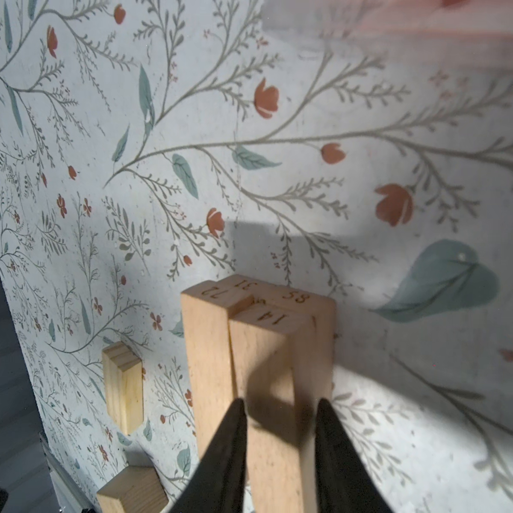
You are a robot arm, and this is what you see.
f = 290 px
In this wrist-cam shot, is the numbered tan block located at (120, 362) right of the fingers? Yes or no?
No.

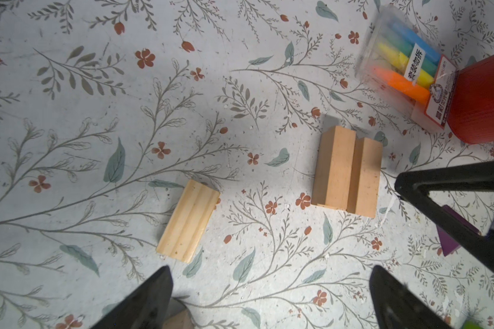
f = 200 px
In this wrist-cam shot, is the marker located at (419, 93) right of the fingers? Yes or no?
Yes.

